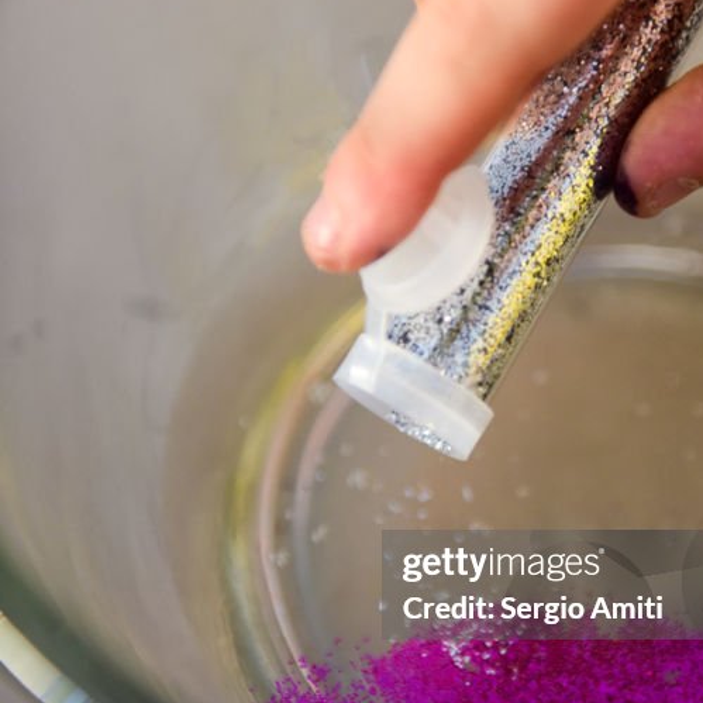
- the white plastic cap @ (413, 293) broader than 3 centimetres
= no
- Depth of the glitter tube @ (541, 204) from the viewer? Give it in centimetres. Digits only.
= 25.4
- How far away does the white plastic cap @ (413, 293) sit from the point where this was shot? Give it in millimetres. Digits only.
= 224
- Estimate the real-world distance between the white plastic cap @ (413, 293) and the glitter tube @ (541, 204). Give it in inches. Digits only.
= 1.4
